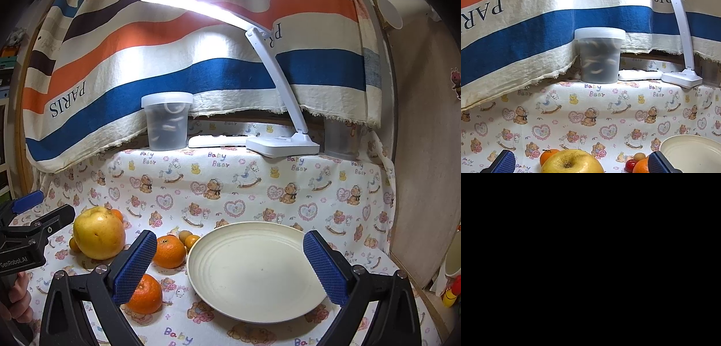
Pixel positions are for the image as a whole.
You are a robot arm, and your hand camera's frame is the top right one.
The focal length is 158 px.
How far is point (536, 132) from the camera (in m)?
0.296
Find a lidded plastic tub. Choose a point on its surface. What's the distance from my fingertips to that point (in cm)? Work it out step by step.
Where the fingertips would meet: pixel (580, 146), depth ≈ 13.1 cm
Lidded plastic tub: pixel (599, 54), depth ≈ 27.9 cm
Forward = object depth - fingertip depth = 27.9 - 13.1 = 14.8 cm
Right of the fingertips ≈ 3.6 cm
Down from the fingertips ≈ -12.9 cm
Straight-line distance = sqrt(forward^2 + right^2 + down^2) = sqrt(14.8^2 + 3.6^2 + (-12.9)^2) = 20.0 cm
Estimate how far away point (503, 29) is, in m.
0.214
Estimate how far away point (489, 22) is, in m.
0.206
